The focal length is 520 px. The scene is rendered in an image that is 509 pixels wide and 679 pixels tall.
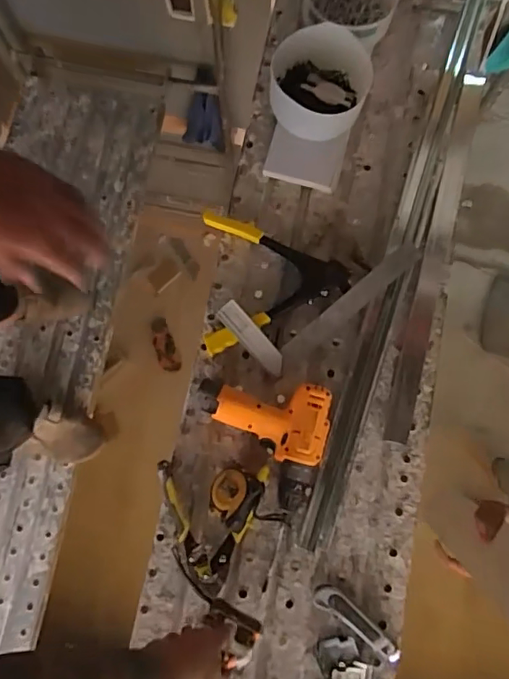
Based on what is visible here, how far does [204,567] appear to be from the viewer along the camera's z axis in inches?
29.02

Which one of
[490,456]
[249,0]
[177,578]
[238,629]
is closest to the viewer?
[238,629]

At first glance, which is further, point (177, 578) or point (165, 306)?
point (165, 306)

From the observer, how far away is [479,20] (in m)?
0.932

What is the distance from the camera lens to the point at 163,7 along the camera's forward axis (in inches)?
49.95

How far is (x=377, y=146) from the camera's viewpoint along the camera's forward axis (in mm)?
879

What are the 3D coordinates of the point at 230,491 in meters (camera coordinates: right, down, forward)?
(-0.034, 0.216, 0.738)

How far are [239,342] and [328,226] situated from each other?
0.243m

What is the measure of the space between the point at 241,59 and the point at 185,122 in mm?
420

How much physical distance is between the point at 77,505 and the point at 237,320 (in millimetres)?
1935

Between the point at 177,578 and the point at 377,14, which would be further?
the point at 377,14

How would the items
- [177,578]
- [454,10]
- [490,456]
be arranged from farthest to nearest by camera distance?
[490,456], [454,10], [177,578]

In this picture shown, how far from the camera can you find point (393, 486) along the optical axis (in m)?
0.788

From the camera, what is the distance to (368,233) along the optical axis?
0.883 meters

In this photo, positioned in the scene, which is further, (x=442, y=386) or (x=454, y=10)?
(x=442, y=386)

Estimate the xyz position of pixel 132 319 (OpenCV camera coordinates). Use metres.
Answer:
(-0.625, -0.102, 2.669)

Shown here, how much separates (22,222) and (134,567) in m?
2.092

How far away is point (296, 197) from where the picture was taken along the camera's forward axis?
34.82 inches

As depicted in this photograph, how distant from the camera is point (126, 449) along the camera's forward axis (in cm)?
251.5

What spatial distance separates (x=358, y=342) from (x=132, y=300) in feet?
6.740

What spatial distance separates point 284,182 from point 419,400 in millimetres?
421

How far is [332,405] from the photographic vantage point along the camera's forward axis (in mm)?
794

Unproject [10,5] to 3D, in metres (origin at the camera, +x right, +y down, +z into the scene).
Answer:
(-0.656, -0.896, 1.398)
